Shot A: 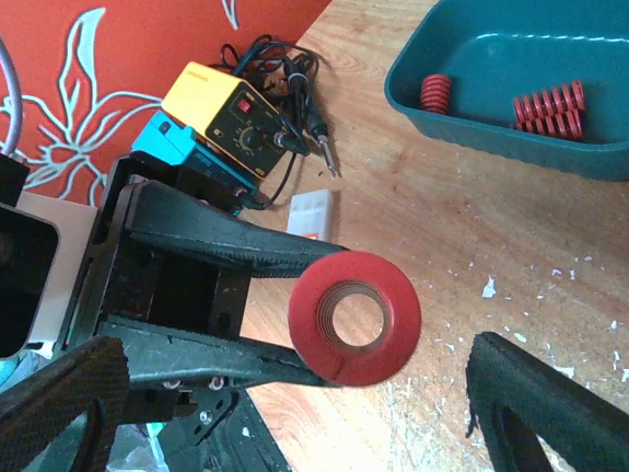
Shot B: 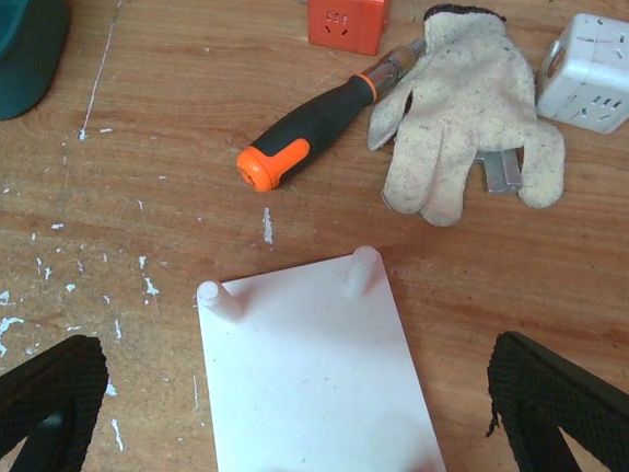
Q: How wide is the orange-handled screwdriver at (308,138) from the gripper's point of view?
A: approx. 3.0 cm
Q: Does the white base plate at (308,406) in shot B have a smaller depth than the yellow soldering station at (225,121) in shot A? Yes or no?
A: yes
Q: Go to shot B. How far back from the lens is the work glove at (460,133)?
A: approx. 27.8 cm
